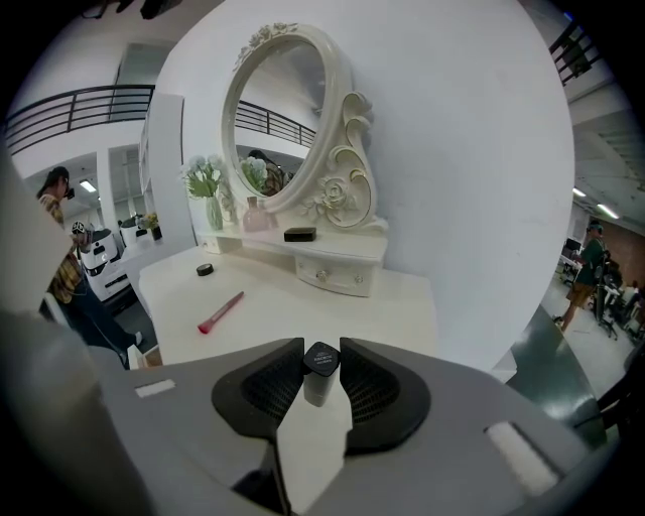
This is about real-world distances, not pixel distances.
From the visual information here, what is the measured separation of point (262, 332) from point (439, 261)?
0.40 meters

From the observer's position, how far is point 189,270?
40.8 centimetres

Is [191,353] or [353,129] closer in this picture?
[191,353]

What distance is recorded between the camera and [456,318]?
333 millimetres

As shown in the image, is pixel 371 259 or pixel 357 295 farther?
pixel 357 295

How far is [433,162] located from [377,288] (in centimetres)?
29.7

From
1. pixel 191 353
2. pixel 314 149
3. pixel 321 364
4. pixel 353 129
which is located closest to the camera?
pixel 321 364

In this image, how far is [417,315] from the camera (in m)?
0.23

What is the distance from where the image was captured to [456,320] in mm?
334

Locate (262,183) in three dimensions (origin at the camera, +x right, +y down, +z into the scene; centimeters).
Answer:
(-26.2, -34.1, 59.9)

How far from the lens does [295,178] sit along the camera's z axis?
1.198ft

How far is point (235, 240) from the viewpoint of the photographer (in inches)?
22.54

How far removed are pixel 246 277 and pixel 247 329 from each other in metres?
0.18

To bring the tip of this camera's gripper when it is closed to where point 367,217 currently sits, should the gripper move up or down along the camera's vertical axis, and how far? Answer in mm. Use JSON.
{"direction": "up", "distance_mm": 152}

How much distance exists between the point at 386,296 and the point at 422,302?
0.242 ft

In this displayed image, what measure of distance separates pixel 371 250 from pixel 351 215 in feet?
0.39

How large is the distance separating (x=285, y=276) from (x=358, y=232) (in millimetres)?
207

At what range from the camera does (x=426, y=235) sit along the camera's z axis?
0.31 metres

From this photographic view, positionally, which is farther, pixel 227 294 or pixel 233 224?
pixel 233 224

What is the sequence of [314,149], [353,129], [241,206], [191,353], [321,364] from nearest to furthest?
1. [321,364]
2. [191,353]
3. [353,129]
4. [314,149]
5. [241,206]

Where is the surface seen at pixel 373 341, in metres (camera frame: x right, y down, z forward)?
(0.073, 0.114, 0.196)

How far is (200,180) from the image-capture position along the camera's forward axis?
41.8 centimetres

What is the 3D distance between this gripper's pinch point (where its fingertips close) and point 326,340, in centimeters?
11.3

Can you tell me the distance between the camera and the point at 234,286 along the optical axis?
1.078 feet

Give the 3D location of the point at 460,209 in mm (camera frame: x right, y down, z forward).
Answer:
(297, -113, 252)

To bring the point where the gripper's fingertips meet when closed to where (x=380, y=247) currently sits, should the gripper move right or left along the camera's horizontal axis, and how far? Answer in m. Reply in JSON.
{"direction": "right", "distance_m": 0.118}

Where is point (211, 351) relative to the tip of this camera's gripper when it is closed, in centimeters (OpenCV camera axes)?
(-15.4, 7.7, 6.5)
